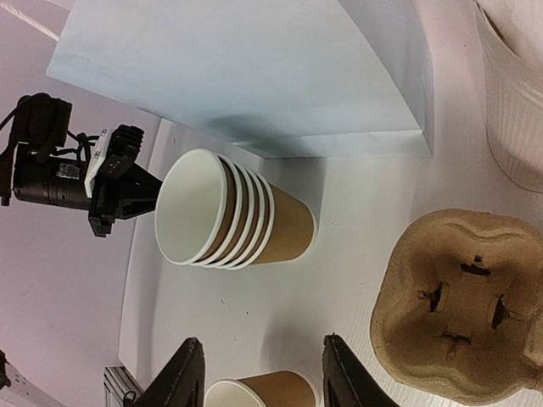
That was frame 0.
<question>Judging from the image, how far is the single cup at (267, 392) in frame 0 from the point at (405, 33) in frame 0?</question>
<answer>29.9 centimetres.</answer>
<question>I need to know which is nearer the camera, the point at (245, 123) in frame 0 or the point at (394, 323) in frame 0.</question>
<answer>The point at (394, 323) in frame 0.</answer>
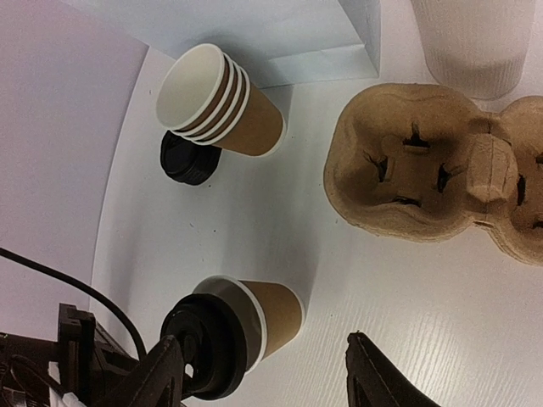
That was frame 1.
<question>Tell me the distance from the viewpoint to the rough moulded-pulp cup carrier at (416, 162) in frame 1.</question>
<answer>19.8 centimetres.</answer>
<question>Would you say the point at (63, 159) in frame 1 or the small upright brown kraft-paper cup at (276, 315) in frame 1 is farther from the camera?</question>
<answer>The point at (63, 159) in frame 1.</answer>
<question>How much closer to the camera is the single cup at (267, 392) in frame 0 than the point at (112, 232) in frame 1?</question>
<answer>32.5 centimetres.</answer>
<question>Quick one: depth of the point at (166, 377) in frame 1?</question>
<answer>7.8 centimetres.</answer>
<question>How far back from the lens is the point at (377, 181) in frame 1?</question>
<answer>20.8 centimetres.</answer>
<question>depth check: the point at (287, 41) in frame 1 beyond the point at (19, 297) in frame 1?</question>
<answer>No.</answer>
